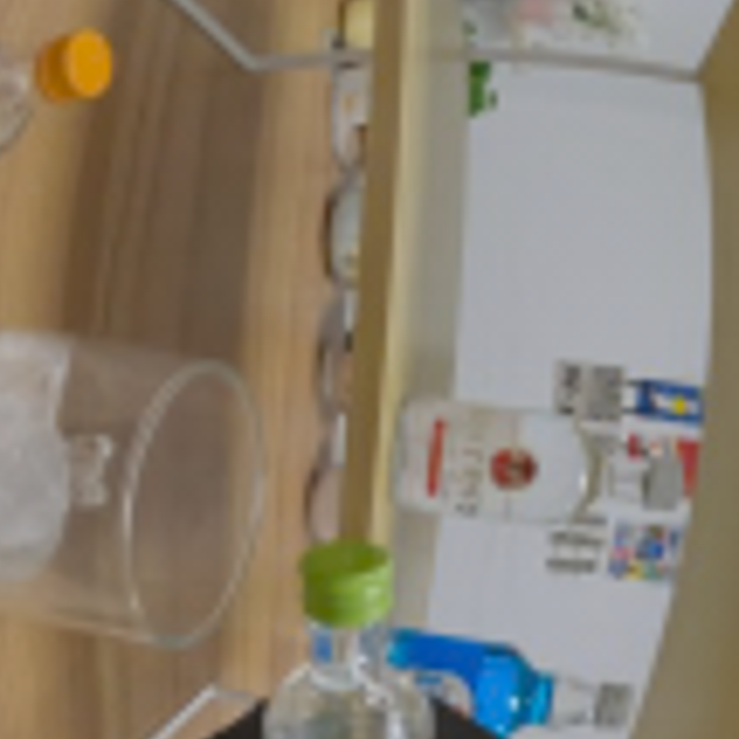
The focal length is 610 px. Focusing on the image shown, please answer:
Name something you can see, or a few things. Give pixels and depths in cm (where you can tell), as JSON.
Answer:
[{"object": "clear tumbler", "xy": [44, 473]}, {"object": "orange cap", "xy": [79, 65], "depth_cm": 11.9}, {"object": "green cap", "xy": [348, 576]}]

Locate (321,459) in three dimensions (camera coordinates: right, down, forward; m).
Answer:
(-0.052, 0.097, 0.649)

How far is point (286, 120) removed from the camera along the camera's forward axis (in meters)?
0.476

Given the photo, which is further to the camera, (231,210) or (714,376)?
(231,210)

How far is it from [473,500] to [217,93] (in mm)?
314

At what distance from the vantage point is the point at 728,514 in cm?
26.1

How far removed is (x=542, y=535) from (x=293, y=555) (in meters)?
1.546

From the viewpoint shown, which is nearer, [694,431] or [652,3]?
[652,3]

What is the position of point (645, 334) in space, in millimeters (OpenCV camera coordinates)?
(913, -127, 1850)

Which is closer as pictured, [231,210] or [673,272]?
[231,210]

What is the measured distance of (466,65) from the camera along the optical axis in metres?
0.342

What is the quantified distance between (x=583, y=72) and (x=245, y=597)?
1.833m

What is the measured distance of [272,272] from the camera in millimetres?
481

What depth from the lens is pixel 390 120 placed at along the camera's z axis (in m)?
0.173

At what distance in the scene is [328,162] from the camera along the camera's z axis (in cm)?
59.0

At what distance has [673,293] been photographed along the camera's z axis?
1.825 metres

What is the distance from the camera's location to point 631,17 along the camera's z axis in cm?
115.6

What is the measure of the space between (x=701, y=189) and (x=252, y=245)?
6.265 ft
